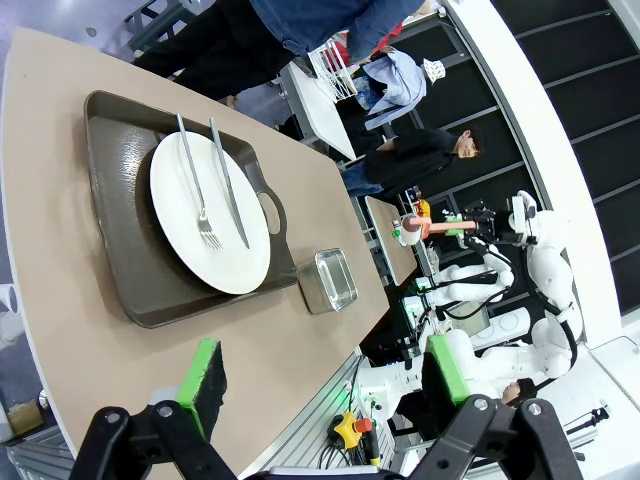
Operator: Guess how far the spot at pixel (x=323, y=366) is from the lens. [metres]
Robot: 0.680 m
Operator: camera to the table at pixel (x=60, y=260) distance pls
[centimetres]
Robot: 28.0 cm
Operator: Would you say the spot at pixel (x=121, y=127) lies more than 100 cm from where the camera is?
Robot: no
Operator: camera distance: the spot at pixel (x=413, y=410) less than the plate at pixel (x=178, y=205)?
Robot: no
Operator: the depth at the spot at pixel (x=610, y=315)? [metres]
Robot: 3.725 m
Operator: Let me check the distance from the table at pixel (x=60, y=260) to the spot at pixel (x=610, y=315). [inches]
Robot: 216.2 in
